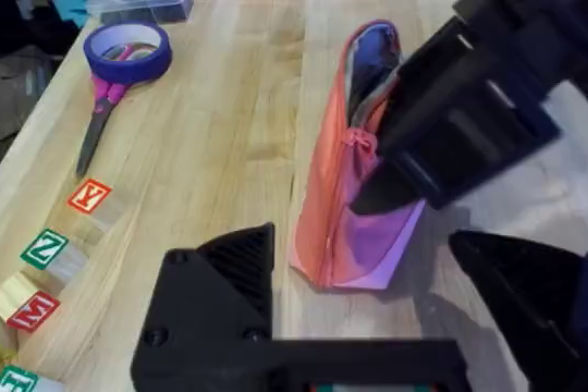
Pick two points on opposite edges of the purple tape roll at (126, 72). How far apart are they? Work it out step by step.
Actual size ≈ 9.3 cm
Edge pixels: (87, 58), (170, 48)
Apparent size = √((170 − 87)² + (58 − 48)²) = 84 px
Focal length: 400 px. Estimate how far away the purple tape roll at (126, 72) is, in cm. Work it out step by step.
Distance from the camera = focal length × actual size ÷ apparent size = 400 × 9.3 ÷ 84 = 44.3 cm
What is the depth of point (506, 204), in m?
0.32
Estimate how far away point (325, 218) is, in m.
0.25
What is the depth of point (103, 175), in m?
0.40
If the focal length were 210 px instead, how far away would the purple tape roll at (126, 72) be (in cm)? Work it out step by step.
Distance from the camera = focal length × actual size ÷ apparent size = 210 × 9.3 ÷ 84 = 23.3 cm
